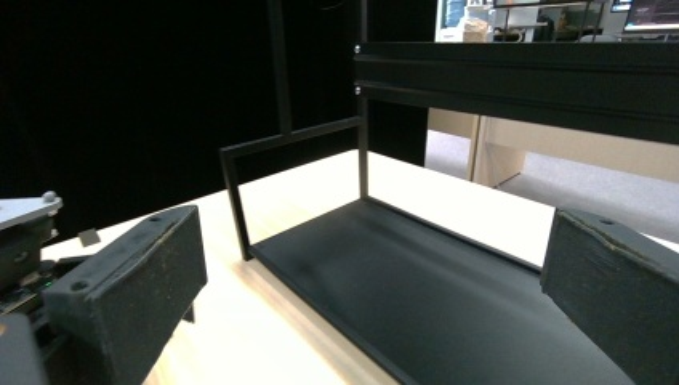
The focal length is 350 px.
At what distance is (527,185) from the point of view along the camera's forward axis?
2.084 metres

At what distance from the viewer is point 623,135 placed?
9.64 inches

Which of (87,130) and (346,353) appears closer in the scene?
(346,353)

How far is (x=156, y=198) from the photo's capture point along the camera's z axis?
1202mm

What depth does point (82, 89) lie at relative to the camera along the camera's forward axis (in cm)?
97.5

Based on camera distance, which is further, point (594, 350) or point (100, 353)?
point (594, 350)

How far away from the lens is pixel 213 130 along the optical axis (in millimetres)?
1272

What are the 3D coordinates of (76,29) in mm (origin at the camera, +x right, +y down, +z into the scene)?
(-723, -447, 950)

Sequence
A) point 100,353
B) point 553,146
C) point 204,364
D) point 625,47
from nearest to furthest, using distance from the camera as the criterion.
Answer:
1. point 100,353
2. point 625,47
3. point 204,364
4. point 553,146

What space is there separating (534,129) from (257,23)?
48.85 inches

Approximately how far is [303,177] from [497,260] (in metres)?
0.366

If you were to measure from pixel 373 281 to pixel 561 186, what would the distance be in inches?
84.13

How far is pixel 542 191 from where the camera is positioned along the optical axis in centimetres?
200.9

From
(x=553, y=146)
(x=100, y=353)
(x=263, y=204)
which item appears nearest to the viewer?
(x=100, y=353)

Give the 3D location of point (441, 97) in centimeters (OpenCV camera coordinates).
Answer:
(10.2, -9.5, 34.6)

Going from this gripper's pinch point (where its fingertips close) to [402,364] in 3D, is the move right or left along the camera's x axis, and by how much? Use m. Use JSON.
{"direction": "right", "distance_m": 0.042}

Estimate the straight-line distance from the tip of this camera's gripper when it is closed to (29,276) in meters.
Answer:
0.198

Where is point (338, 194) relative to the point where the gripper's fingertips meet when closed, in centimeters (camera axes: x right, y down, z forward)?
(-0.9, -0.2, 45.7)

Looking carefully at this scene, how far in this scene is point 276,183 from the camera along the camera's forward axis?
0.619 m

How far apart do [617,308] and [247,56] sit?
1.385m

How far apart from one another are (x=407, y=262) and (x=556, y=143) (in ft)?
4.646

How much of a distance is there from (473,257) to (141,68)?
1.125 m

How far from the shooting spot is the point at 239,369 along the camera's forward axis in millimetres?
287

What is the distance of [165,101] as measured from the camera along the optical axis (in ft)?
3.745

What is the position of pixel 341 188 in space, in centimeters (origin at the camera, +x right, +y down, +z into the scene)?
(0.5, -0.6, 59.6)

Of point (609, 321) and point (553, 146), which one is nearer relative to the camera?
point (609, 321)

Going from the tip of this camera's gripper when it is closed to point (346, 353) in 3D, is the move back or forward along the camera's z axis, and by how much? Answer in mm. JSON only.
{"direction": "forward", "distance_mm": 188}
